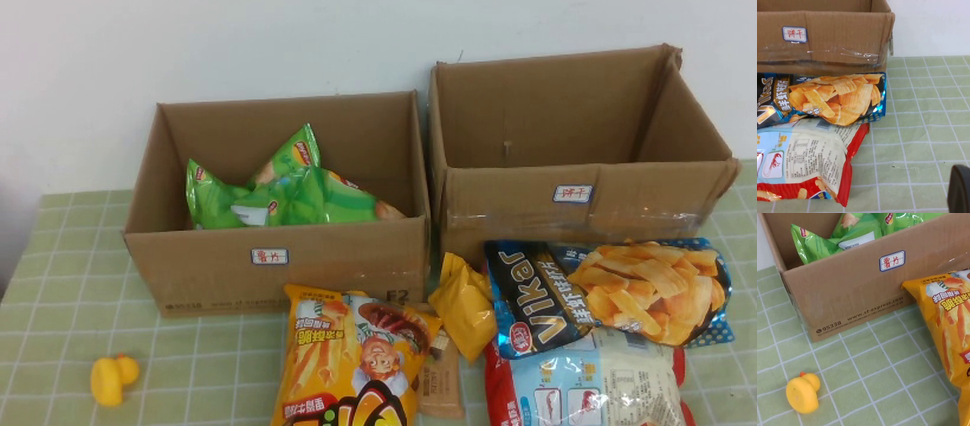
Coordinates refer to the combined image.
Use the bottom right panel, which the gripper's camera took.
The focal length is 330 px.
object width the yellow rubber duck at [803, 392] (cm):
4.0
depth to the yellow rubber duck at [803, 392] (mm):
425
